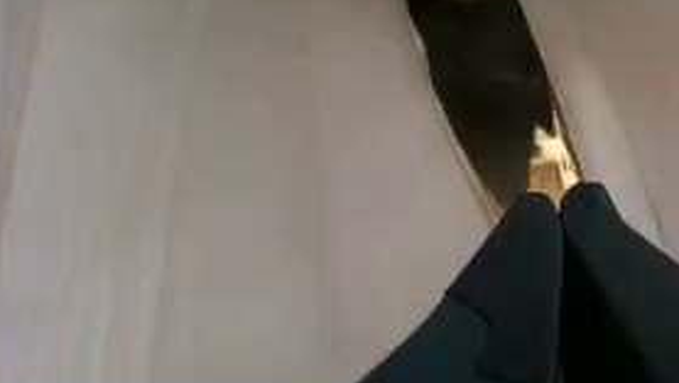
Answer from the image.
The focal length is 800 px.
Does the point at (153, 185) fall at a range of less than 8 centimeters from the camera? No.
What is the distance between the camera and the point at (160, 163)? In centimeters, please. 14.9 centimeters or so.
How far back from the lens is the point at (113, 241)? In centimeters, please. About 14.4 centimeters from the camera.
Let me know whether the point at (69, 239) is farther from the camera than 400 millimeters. No.
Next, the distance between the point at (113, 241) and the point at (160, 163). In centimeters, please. Straight line: 1.5 centimeters.
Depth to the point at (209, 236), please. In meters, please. Approximately 0.140 meters.
